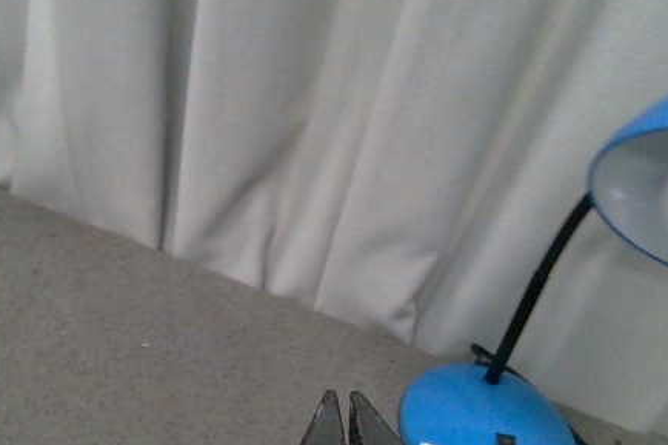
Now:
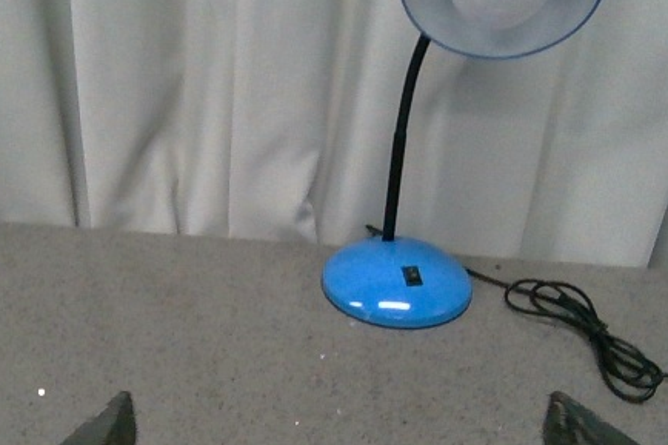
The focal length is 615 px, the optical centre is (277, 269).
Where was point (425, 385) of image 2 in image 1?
out of view
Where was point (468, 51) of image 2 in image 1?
[662, 257]
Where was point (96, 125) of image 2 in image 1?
[197, 161]
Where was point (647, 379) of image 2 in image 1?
out of view
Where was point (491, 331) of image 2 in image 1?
out of view
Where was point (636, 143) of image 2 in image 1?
out of view
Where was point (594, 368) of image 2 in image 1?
out of view
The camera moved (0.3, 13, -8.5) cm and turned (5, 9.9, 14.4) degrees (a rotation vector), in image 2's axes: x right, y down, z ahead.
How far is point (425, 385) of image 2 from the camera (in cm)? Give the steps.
Match in image 1: out of view, so can't triangulate
Estimated depth ≈ 47.7 cm
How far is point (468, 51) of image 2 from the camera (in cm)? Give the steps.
Match in image 1: (662, 257)
Lens distortion: small
Corrected for the turn = (662, 257) rotated by (-5, -9.9, -14.4) degrees = (520, 234)
Disparity in y = 234 - 51 = 183 px
Pixels from centre = 234 - 269 = -35 px
Depth = (focal length * move down - pixels from centre * move ahead) / disparity = (615 * 13 - (-35) * (-8.5)) / 183 = (7995 - 297.5) / 183 = 7697.5 / 183 = 42.1 cm
